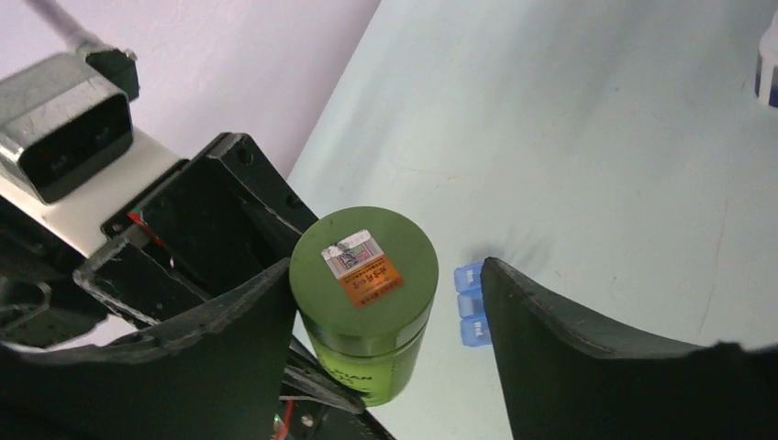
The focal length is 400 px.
Prompt: For alignment with the green cap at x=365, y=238, what lateral step should the arm take?
Response: Roughly 8 millimetres left for the green cap.

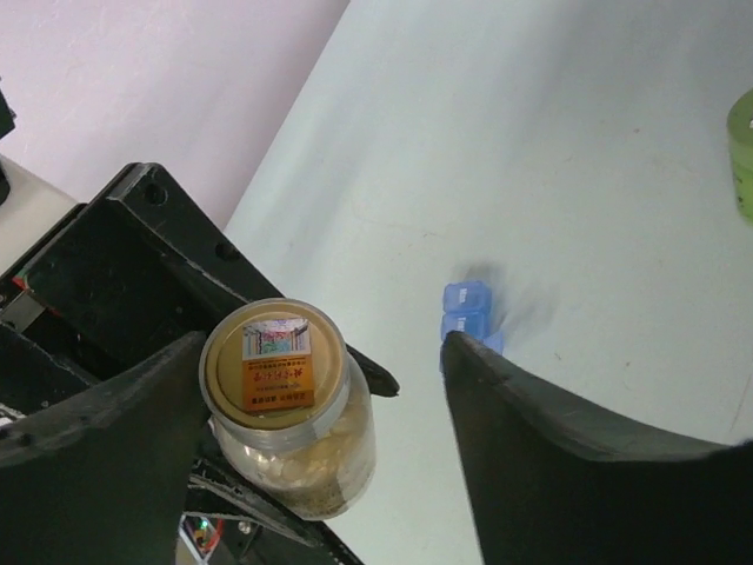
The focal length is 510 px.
Prompt: For alignment with the round lid at x=273, y=365, what lateral step should the arm take?
Response: Roughly 14 millimetres left for the round lid at x=273, y=365.

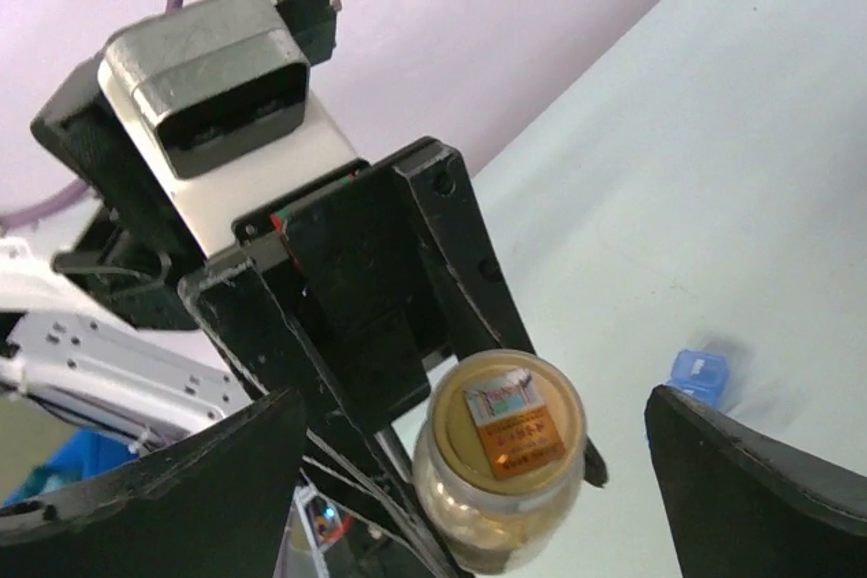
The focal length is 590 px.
Prompt: For alignment with the round lid, what lateral step should the arm take?
Response: Roughly 8 millimetres right for the round lid.

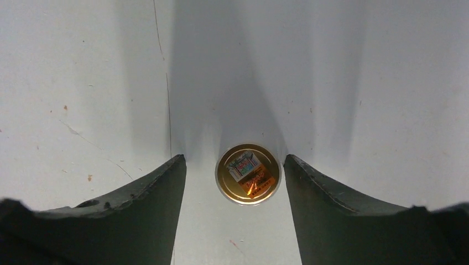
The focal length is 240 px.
Prompt: For alignment with the round gold bottle cap, what lateral step should the arm take?
Response: Roughly 8 millimetres right for the round gold bottle cap.

